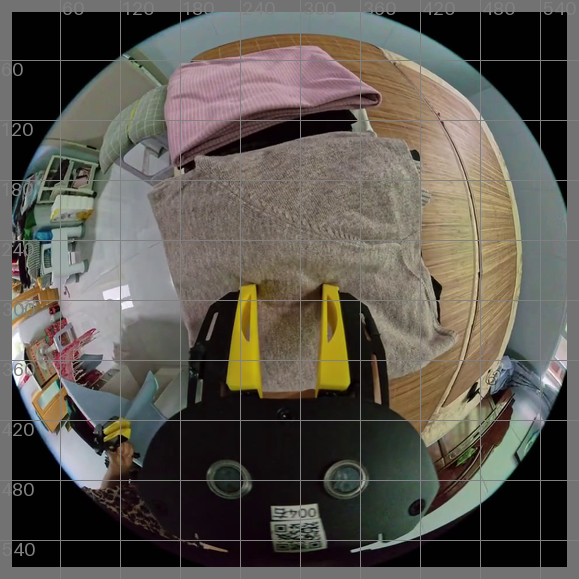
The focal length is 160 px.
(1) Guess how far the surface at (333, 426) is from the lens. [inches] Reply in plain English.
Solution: Maybe 1.6 inches.
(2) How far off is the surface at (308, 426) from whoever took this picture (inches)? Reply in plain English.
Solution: 1.6 inches from the camera.
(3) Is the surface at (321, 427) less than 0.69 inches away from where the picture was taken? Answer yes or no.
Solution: no
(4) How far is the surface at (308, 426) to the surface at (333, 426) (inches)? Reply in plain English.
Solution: About 0.3 inches.
